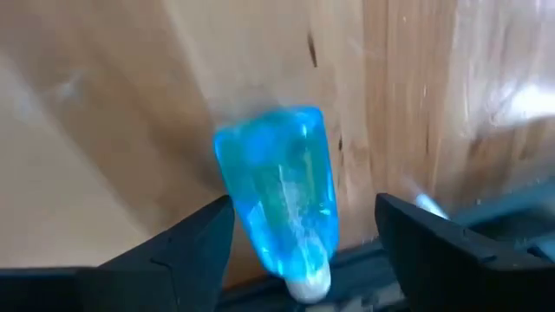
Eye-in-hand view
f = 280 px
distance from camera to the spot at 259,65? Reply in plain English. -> Its depth is about 3 in.
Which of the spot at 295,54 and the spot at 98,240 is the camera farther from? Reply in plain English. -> The farther one is the spot at 98,240.
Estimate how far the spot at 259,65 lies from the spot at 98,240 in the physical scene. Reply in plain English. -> approx 3 in
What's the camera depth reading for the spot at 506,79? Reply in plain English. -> The spot at 506,79 sits about 4 in away.
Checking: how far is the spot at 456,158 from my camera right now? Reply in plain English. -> Roughly 5 in.
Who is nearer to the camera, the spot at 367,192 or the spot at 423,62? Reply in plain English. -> That's the spot at 423,62.
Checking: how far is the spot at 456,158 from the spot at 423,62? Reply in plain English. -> 2 in or so.
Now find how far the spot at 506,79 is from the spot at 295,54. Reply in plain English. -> 3 in or so.
